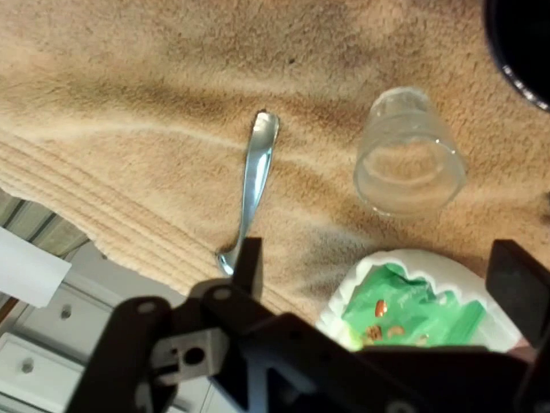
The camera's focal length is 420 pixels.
Of point (x=403, y=59) and point (x=523, y=209), the more remote from the camera is point (x=523, y=209).
Of point (x=221, y=162) and point (x=61, y=379), the more remote from the camera is point (x=61, y=379).
Of point (x=208, y=338) and point (x=276, y=197), the more remote from the camera is point (x=276, y=197).
From the lens, point (x=321, y=253) is about 35.2 cm away.
